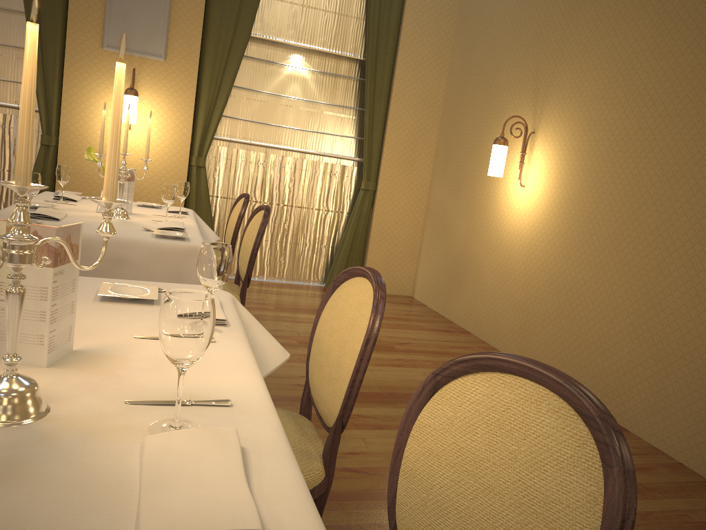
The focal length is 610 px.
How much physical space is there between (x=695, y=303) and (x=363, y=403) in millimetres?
1782

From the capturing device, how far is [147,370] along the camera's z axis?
1.24 m

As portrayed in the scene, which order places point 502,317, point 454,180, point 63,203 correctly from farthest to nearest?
point 454,180 → point 502,317 → point 63,203

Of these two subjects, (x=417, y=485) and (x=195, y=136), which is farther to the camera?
(x=195, y=136)

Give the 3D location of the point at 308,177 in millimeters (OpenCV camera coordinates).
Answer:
(-445, -880, 6124)

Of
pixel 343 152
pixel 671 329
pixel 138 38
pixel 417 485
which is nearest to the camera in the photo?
pixel 417 485

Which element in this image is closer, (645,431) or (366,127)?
(645,431)

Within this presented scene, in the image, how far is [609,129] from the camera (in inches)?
151

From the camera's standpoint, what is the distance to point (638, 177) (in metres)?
3.57

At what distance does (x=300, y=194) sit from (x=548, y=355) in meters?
2.98

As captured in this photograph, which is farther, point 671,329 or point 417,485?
point 671,329

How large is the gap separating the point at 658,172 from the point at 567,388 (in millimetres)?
2957

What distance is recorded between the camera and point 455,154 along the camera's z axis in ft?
19.1

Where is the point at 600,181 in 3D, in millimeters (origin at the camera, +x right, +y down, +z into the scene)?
(1569, -530, 3871)

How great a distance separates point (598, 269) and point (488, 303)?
1.30 m

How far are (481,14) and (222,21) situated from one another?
2348 millimetres

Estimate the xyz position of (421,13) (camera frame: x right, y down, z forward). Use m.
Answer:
(0.67, -2.45, 5.95)

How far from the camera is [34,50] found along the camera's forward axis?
89cm

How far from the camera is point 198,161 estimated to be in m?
5.63

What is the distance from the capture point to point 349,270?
70.5 inches

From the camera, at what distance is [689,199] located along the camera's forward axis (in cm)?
321

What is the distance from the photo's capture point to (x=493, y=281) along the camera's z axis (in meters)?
4.97

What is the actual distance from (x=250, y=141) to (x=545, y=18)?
2.82 meters
